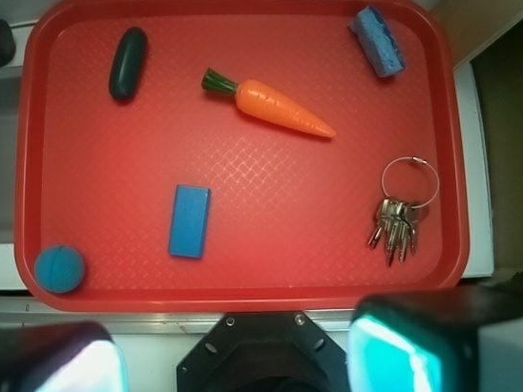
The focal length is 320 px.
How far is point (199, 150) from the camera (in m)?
0.288
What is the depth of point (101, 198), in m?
0.284
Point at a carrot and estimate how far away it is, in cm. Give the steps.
Position in the image: (273, 104)
Edges: (204, 76), (334, 135)
Size in pixels = √((334 − 204)² + (135 − 76)²) = 143 px
Real size ≈ 12.6 cm
Distance from the camera = focal length × real size / size in pixels = 320 × 12.6 / 143 = 28.2 cm
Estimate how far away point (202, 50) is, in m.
0.293
